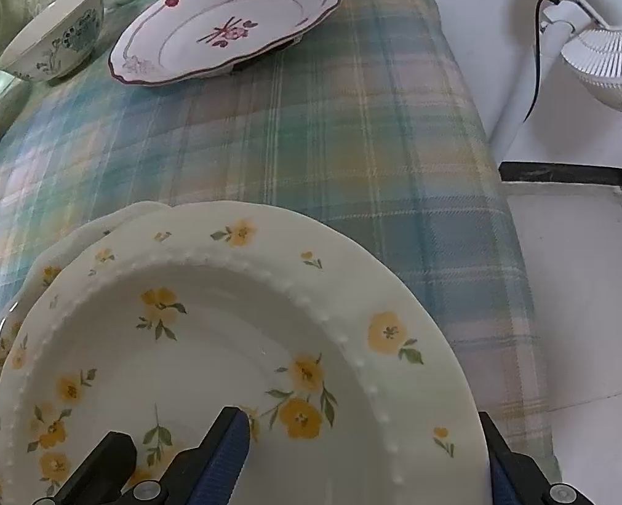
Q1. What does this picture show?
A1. A gripper is at cream plates with yellow flowers, with a red-trimmed plate and a patterned bowl farther back on a plaid tablecloth.

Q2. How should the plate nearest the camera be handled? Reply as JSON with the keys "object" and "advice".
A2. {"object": "plate nearest the camera", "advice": "Grip it gently by the rim, keep it steady and set it down softly, as it could chip or break."}

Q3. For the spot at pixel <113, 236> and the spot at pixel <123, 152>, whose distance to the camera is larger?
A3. The spot at pixel <123, 152>.

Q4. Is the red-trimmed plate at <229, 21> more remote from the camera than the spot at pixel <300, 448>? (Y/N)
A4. Y.

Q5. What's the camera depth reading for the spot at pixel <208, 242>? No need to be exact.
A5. Roughly 127 millimeters.

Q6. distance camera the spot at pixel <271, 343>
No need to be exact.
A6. Roughly 122 millimeters.

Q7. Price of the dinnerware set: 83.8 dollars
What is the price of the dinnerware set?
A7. 83.8 dollars

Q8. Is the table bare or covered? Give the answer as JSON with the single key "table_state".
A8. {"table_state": "covered"}

